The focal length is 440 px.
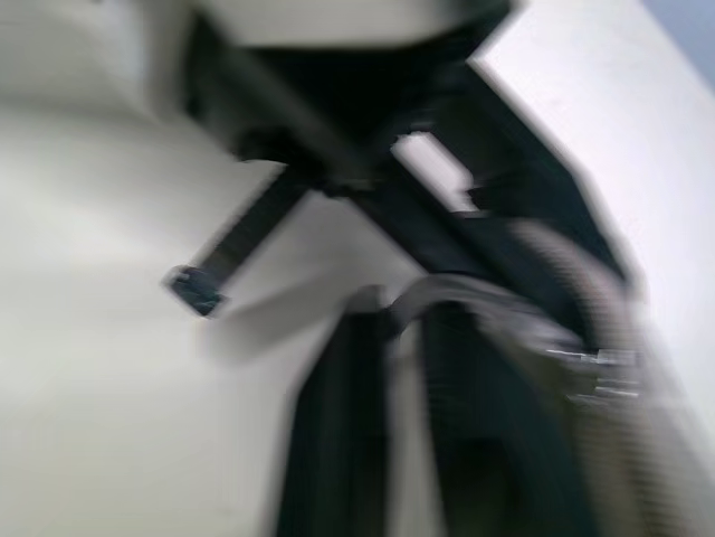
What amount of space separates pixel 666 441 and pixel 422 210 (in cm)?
5.6

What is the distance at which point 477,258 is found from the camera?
0.086 meters

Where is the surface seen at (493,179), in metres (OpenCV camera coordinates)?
(0.030, -0.018, 0.092)

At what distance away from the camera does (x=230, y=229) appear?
0.331 ft

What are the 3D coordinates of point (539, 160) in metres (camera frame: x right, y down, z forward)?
(0.037, -0.021, 0.087)

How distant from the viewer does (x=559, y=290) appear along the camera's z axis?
79 millimetres

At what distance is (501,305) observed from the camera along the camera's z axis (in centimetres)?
8.1

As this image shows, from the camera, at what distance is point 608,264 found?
80mm

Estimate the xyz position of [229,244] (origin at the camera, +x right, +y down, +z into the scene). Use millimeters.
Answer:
(-28, -5, 101)

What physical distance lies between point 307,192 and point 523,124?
48 millimetres

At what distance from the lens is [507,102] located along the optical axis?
95 millimetres

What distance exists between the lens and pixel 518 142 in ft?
0.288

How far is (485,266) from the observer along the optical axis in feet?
0.281

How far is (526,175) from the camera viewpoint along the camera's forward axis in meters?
0.086

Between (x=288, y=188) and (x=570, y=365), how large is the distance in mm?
64
